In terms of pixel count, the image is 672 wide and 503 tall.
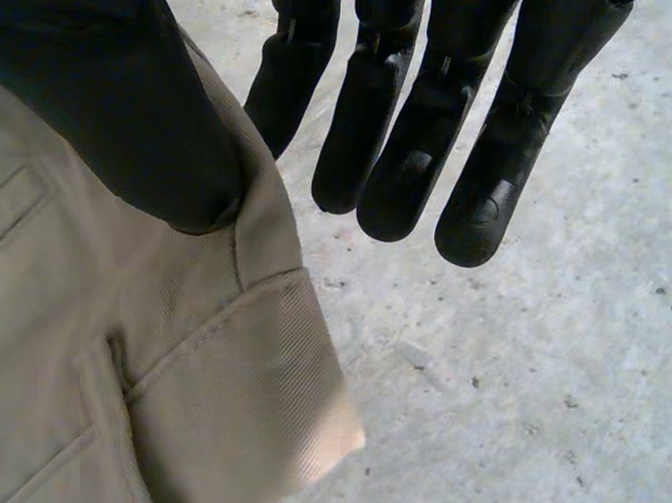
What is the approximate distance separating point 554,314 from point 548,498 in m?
0.197

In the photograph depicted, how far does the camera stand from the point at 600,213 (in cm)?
63.0

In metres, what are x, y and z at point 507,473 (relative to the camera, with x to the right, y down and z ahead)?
(0.179, 0.232, 0.520)

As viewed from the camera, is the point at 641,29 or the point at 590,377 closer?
the point at 590,377

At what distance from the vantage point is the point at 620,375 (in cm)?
56.4

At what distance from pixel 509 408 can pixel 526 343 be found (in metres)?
0.076

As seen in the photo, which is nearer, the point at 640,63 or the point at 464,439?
the point at 464,439

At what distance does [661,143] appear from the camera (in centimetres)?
67.2

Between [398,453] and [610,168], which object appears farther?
[610,168]

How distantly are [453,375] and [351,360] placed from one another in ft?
0.374

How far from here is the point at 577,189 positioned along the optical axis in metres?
0.638

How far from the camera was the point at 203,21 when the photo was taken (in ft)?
2.168

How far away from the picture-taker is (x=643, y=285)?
1.977 ft

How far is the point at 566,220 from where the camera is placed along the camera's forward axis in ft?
2.039

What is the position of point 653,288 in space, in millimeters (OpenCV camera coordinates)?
(381, 44, 603)

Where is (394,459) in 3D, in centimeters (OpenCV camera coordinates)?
(6.1, 21.7, 51.4)

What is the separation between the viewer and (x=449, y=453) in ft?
1.708

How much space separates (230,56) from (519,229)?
1.425 feet

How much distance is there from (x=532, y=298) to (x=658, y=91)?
0.373m

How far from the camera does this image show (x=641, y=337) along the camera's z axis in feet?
1.908

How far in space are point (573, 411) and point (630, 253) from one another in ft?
0.692
